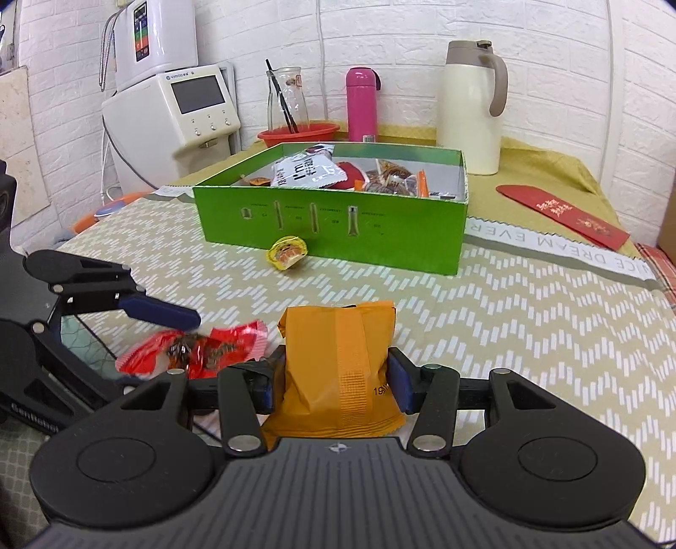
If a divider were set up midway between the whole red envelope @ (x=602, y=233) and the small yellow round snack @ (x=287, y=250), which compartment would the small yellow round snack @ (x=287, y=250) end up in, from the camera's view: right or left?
Left
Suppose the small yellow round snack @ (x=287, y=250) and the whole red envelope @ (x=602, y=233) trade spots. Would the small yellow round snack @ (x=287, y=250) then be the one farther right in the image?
Yes
